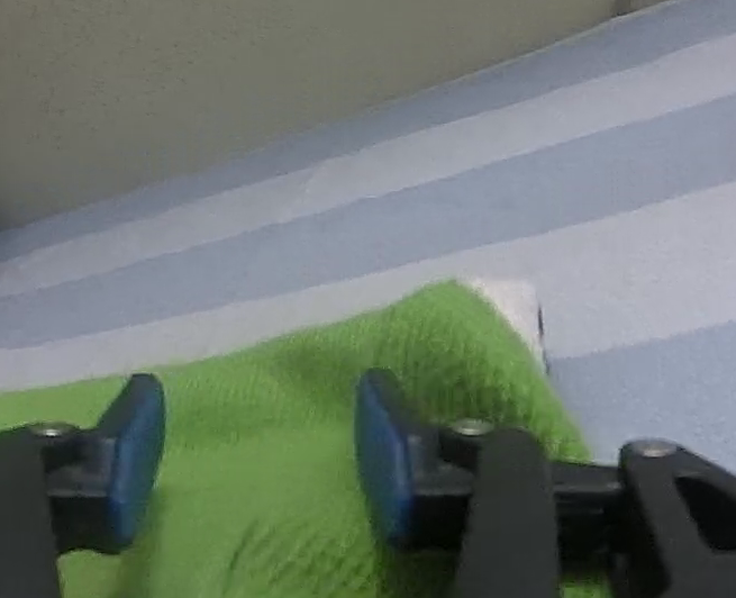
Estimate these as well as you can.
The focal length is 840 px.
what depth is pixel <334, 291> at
318 mm
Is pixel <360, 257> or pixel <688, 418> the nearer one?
pixel <688, 418>
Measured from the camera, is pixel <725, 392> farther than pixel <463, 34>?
no
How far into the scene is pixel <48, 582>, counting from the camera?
64 mm
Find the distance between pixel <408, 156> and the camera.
361 mm
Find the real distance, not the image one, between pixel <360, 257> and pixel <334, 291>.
21 mm
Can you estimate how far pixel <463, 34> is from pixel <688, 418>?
204 mm
